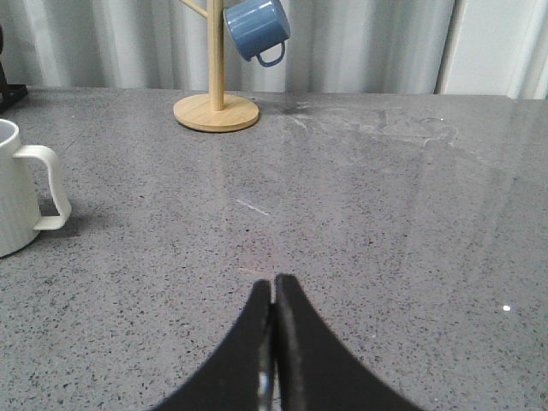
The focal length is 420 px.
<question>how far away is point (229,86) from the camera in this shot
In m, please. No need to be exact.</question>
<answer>About 0.75 meters</answer>
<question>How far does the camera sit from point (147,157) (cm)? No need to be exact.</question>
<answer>About 51 centimeters</answer>
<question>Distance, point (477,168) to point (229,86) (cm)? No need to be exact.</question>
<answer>About 43 centimeters</answer>
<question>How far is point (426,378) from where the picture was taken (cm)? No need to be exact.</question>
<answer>About 27 centimeters</answer>
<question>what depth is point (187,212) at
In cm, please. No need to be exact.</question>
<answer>About 42 centimeters</answer>
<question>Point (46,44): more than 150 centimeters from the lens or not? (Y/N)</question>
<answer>N</answer>
